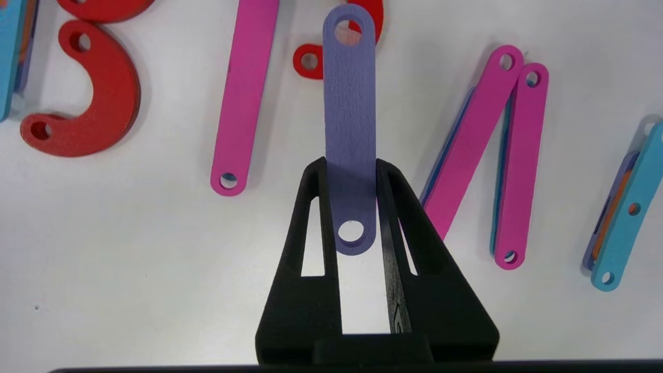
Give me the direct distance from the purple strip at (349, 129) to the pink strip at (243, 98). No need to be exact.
8 centimeters.

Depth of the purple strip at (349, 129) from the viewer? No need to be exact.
12 centimeters.

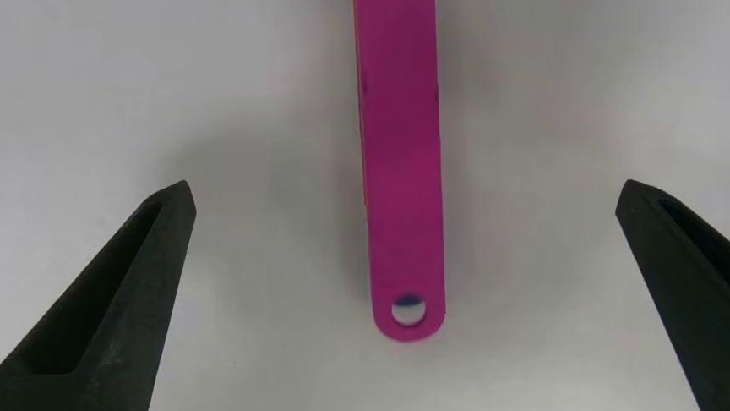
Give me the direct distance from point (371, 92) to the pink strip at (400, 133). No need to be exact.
1 centimeter.

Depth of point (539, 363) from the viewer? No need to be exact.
16 centimeters.

